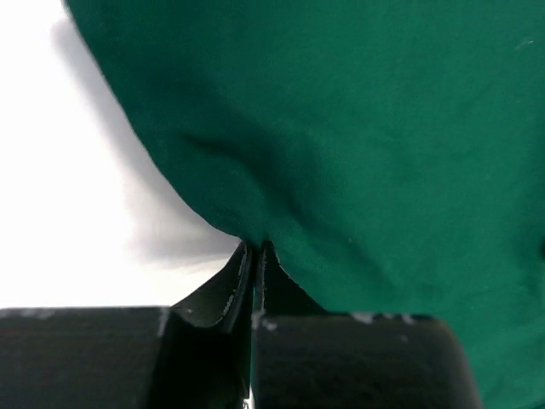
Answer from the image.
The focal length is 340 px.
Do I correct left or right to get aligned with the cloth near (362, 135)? Looks like right.
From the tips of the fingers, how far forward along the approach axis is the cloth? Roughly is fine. Something like 0.03 meters.
